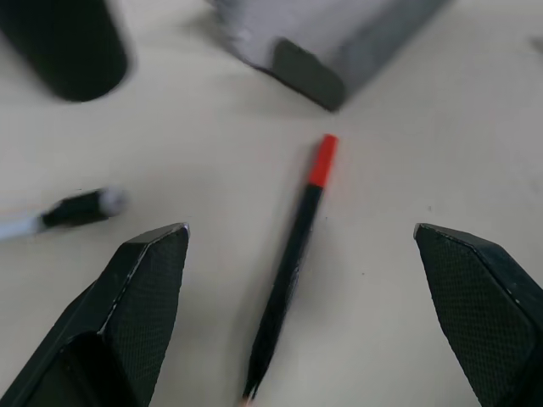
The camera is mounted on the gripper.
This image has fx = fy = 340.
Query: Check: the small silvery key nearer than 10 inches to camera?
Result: small silvery key not visible
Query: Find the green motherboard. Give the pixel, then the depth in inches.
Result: not in view
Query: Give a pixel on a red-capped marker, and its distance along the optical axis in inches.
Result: (293, 255), 6.0 inches
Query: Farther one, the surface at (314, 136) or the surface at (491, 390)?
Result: the surface at (314, 136)
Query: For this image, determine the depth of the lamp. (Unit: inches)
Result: no lamp visible
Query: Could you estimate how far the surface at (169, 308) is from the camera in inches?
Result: 3.3 inches
